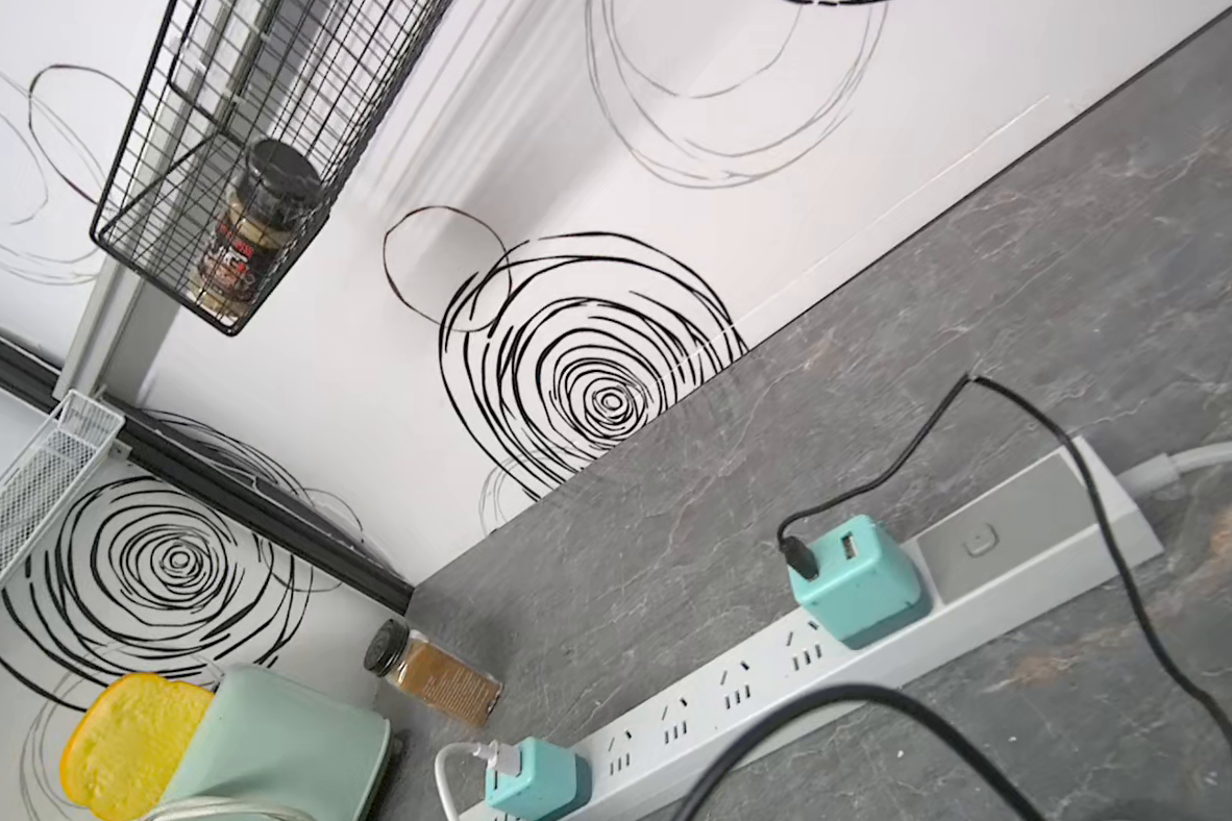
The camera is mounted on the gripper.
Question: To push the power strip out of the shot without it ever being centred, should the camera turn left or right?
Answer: left

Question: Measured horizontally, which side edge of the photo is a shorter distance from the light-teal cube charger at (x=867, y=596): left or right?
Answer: right

